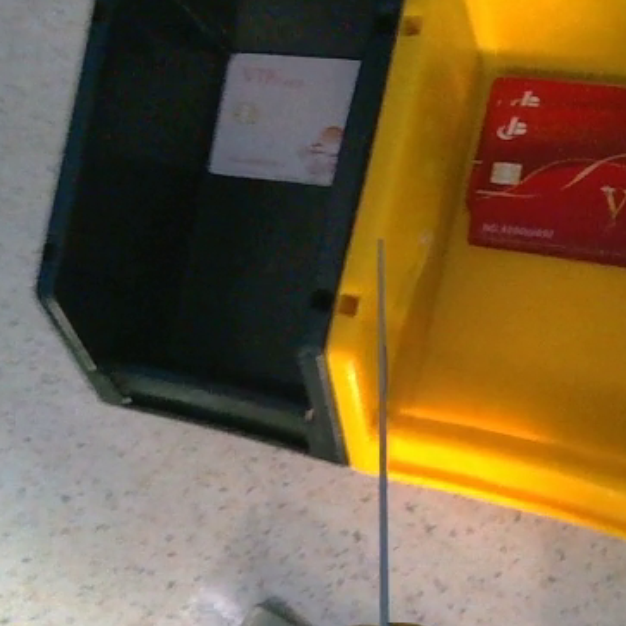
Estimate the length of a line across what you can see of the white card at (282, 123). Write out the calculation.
Real size ≈ 5.5 cm
Edges: (275, 179), (292, 56)
Apparent size = sqrt((292 - 275)^2 + (179 - 56)^2) = 124 px
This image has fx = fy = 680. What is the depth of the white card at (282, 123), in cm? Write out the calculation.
Depth = focal length * real size / apparent size = 680 * 5.5 / 124 = 30.2 cm
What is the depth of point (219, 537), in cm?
31.0
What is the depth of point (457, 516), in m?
0.277
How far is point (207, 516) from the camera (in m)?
0.313
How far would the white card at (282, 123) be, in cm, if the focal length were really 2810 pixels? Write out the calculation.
Depth = focal length * real size / apparent size = 2810 * 5.5 / 124 = 124.6 cm
